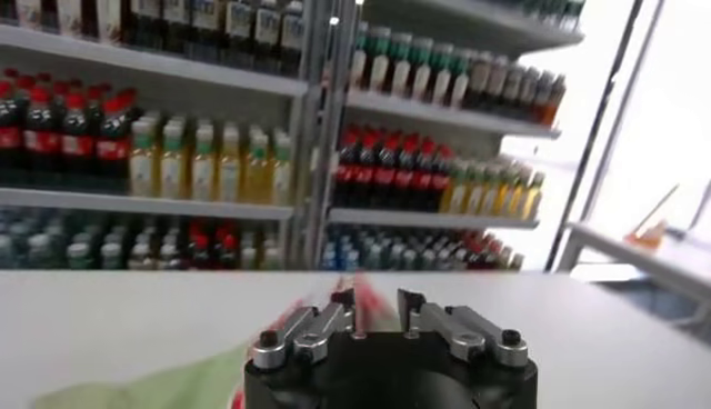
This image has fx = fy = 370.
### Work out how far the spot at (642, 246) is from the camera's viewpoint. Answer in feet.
3.7 feet

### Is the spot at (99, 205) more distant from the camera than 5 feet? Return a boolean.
false

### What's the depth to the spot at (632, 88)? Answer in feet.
7.1 feet

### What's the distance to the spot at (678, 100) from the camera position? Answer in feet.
7.9 feet

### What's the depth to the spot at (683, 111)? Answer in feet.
8.1 feet

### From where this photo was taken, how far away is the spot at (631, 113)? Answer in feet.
7.6 feet

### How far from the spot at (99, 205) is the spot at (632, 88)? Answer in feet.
8.9 feet

